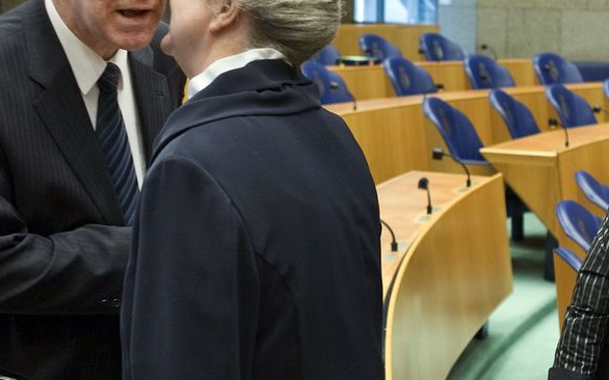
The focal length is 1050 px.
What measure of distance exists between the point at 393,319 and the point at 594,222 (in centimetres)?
146

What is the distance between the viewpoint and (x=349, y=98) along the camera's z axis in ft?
23.4

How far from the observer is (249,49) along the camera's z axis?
1.34 metres

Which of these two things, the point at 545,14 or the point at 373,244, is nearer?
the point at 373,244

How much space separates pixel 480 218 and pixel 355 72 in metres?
3.97

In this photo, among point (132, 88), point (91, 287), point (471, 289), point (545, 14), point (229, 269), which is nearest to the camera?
point (229, 269)

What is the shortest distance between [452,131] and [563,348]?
4871 millimetres

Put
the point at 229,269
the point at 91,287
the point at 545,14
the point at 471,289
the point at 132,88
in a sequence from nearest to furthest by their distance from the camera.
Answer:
the point at 229,269
the point at 91,287
the point at 132,88
the point at 471,289
the point at 545,14

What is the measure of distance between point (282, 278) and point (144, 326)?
0.17 metres

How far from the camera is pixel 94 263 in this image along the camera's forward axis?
144cm

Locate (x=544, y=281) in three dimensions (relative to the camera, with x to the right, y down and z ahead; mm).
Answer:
(1353, 521, 5906)

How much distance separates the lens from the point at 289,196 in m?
1.25

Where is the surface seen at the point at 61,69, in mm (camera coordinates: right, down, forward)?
(-352, -176, 1550)

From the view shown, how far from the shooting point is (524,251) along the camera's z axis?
21.5 feet

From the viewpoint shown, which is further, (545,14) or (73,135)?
(545,14)

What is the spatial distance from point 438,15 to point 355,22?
1133 mm

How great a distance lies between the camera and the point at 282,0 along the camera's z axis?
4.33ft

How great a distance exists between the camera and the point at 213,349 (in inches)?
47.4

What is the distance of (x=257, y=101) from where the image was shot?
1291mm

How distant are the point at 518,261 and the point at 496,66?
3622mm

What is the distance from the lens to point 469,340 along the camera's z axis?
4.35 m

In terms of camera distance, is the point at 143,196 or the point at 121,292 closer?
the point at 143,196

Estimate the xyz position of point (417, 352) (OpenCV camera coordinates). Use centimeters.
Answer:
(36, 51, 333)
